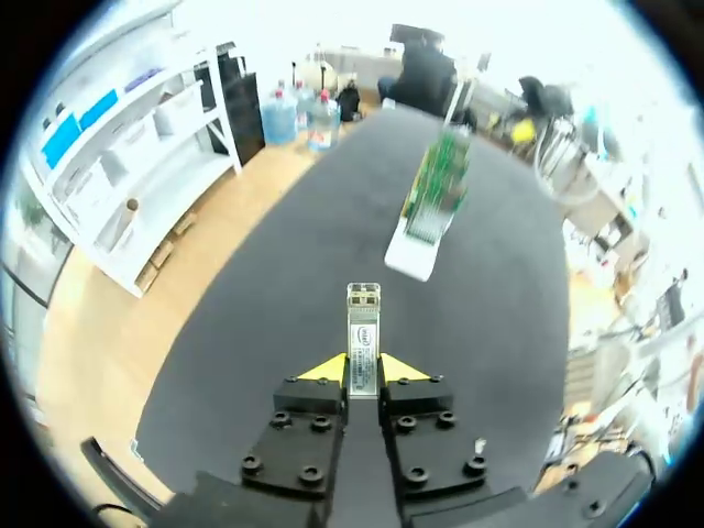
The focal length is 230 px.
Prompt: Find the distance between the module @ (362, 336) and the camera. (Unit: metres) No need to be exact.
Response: 0.11 metres.

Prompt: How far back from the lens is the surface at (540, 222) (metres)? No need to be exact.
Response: 0.50 metres.

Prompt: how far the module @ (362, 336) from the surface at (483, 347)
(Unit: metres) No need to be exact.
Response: 0.30 metres.

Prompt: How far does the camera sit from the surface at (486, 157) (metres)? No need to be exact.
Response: 0.60 metres.

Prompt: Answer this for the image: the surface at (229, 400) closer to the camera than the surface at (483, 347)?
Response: Yes.

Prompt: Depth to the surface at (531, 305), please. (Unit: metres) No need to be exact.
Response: 0.37 metres.

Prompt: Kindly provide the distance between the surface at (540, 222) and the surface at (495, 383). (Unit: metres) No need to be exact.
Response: 0.47 metres.

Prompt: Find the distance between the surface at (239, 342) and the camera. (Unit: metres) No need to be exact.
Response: 0.28 metres.

